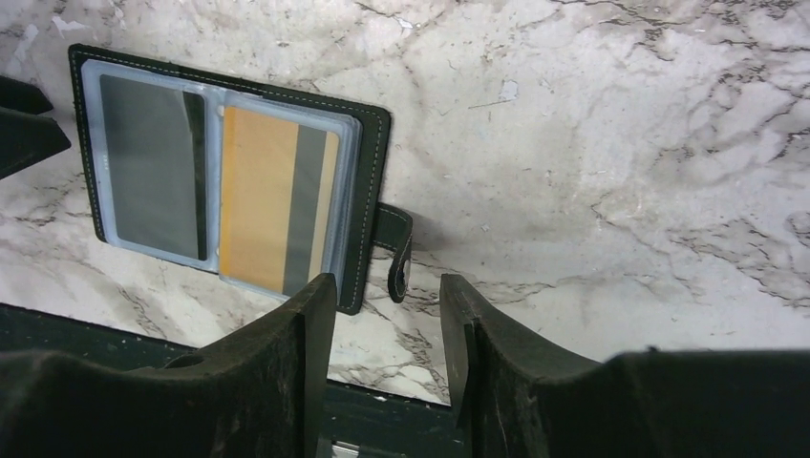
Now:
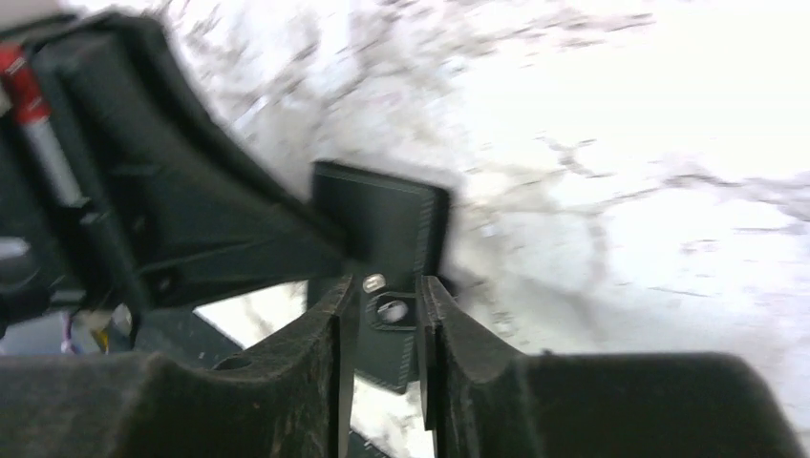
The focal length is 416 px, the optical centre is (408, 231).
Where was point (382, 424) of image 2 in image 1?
hidden
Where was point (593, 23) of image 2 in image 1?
out of view
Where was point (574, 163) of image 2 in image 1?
[371, 7]
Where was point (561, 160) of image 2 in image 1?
[358, 7]
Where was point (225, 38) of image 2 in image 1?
out of view
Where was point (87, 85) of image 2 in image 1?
out of view
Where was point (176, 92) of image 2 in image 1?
out of view
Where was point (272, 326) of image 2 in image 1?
[136, 291]
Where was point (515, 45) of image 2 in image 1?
out of view
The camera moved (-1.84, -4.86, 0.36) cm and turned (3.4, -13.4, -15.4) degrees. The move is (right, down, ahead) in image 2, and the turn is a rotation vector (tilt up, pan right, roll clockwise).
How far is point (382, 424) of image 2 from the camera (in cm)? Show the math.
Same point in image 1: hidden, so can't triangulate
Depth ≈ 24.1 cm
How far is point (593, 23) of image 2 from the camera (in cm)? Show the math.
Same point in image 1: out of view, so can't triangulate
Depth ≈ 14.8 cm
